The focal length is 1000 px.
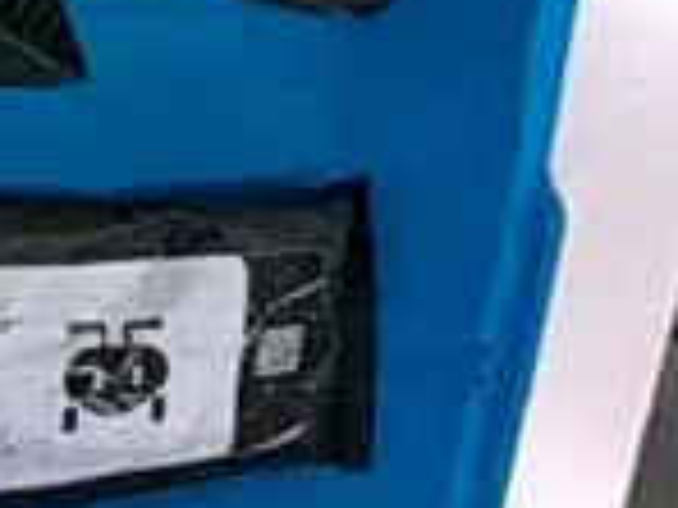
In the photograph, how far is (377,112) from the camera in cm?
28.3

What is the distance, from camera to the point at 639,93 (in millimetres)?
380

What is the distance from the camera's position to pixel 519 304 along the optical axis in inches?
10.42

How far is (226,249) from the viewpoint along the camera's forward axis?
0.254m

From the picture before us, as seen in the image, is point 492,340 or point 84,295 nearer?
point 84,295

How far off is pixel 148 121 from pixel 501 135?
0.293ft

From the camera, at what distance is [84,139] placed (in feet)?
0.832

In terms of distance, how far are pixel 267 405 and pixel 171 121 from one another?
0.261 ft

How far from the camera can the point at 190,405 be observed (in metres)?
0.260

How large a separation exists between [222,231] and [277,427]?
0.061 metres

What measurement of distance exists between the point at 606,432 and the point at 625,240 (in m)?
0.098

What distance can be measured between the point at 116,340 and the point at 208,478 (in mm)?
58

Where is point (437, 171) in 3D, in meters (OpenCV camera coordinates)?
(0.027, -0.022, 0.270)

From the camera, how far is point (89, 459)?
0.817 feet

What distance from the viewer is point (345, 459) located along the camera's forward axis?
0.978 feet

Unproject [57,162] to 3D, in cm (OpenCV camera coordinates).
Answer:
(-6.7, -2.1, 25.1)

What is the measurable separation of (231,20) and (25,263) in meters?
0.085

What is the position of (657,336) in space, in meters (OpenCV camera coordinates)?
(0.147, 0.038, 0.446)

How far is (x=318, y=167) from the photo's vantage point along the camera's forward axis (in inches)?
11.62

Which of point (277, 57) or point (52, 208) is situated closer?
point (52, 208)
